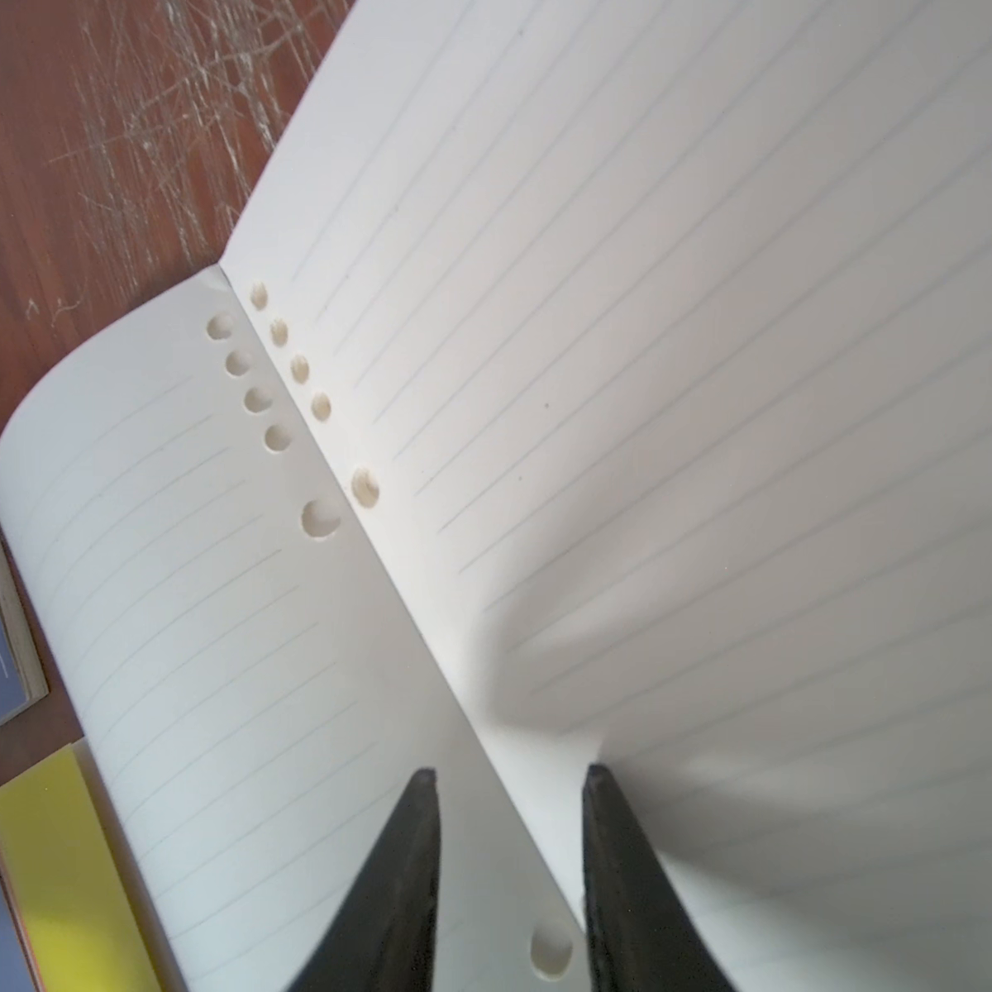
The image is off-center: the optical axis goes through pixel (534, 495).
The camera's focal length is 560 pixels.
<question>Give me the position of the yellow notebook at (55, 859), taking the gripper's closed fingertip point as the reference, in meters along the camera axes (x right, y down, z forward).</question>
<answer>(-0.193, 0.091, 0.133)</answer>
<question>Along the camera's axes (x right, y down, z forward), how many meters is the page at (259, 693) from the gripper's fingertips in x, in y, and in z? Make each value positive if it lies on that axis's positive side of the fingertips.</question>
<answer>(-0.055, -0.012, 0.019)</answer>
